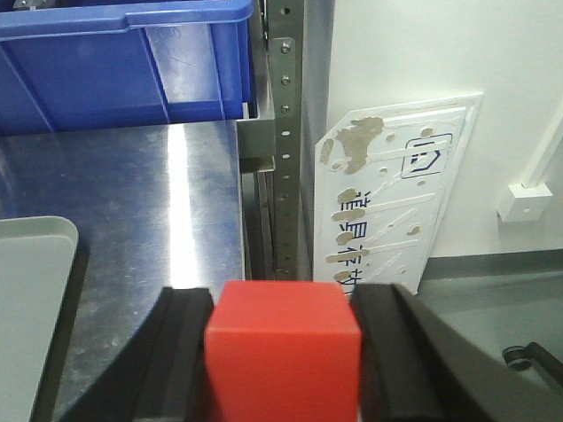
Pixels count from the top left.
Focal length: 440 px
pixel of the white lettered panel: (x=395, y=194)
